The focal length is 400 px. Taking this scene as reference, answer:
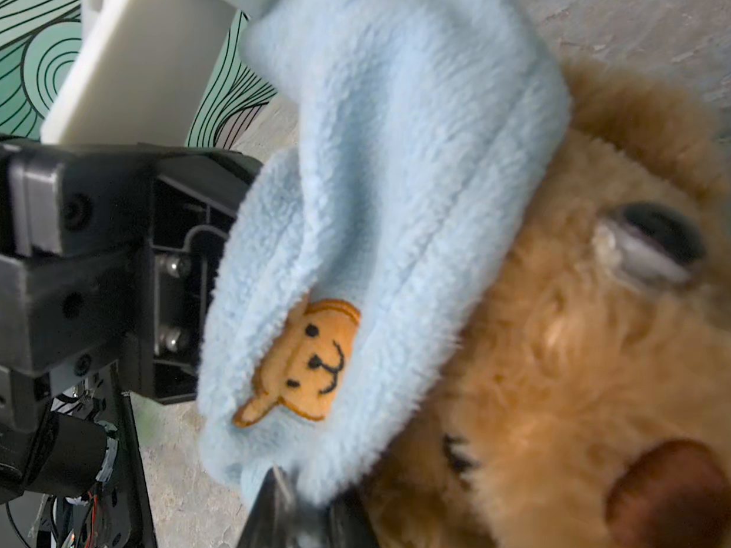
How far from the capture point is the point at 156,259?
9.2cm

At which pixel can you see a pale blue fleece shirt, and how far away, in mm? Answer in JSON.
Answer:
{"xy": [396, 158], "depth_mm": 68}

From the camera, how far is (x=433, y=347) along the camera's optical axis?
0.065m

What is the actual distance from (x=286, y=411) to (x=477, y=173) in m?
0.059

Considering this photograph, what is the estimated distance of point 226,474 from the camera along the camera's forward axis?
0.300 ft

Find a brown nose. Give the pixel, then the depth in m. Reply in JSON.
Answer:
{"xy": [670, 502], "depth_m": 0.064}

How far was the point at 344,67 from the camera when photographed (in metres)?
0.067

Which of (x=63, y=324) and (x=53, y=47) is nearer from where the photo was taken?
(x=63, y=324)

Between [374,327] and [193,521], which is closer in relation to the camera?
[374,327]

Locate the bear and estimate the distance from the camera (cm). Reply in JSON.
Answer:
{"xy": [578, 374], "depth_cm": 6.6}

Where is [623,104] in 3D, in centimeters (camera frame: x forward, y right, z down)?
(11.0, 6.3, -4.0)

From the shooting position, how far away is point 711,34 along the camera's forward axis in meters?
0.285

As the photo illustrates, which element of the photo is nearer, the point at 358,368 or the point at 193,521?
the point at 358,368

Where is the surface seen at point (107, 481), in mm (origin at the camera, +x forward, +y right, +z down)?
(340, -239, 181)

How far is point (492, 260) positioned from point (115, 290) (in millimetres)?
87

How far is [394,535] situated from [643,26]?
36.9 cm

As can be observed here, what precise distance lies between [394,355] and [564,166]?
0.042 metres

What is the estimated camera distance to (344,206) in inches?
2.77

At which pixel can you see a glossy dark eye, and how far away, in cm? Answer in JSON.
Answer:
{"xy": [652, 245], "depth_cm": 6.5}

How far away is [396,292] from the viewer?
0.217 ft

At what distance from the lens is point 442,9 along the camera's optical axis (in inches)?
2.70
